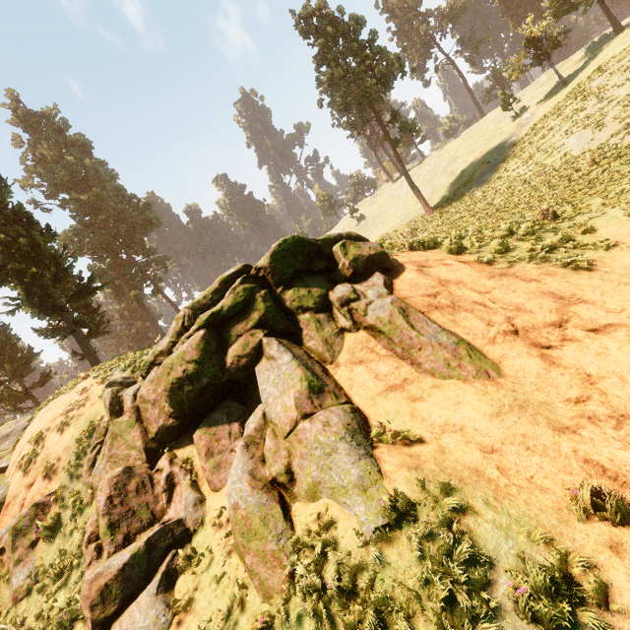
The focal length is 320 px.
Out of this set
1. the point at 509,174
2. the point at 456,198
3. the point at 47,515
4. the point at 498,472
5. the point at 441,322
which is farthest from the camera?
the point at 456,198

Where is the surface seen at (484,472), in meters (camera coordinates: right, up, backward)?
(2.76, -2.55, -5.12)

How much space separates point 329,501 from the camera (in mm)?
5504

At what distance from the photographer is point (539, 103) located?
3300 centimetres

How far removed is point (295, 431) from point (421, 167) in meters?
52.7

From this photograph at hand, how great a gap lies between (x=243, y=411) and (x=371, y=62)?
109 ft

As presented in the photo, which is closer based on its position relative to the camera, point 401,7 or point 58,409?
point 58,409

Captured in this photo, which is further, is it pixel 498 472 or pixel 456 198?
pixel 456 198

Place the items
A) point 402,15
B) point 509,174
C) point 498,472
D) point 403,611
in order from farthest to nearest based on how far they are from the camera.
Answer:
point 402,15 > point 509,174 > point 498,472 > point 403,611

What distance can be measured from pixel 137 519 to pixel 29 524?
5415 mm

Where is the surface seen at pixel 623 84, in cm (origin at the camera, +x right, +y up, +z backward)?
(2065, 1545, -2108)

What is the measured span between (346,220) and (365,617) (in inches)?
2546

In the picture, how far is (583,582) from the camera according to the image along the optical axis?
3.64 m

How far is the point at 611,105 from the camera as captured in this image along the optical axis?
20688mm

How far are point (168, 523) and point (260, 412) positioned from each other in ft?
11.0

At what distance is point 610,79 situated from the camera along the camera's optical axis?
2273cm

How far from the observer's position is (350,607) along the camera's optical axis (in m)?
4.29

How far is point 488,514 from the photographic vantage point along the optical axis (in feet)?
14.7

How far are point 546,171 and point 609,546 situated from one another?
25.0 metres

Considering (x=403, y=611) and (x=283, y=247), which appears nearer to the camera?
(x=403, y=611)

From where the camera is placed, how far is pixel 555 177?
19.6 metres

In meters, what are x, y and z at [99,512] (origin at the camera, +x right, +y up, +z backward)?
(-5.54, -5.08, -8.11)

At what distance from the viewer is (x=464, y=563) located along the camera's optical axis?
407 centimetres
